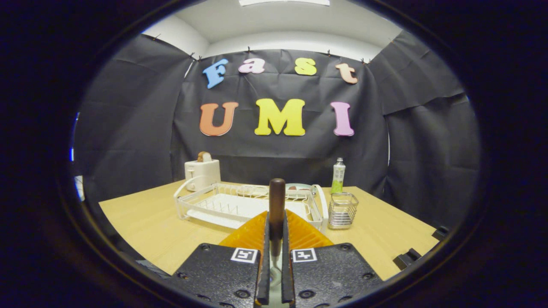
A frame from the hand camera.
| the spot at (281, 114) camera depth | 92.4 cm |
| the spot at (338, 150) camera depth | 91.0 cm |
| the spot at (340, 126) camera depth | 90.4 cm |
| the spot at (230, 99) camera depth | 91.5 cm |
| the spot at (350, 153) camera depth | 90.7 cm |
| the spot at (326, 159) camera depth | 91.3 cm |
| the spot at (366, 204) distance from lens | 44.3 cm |
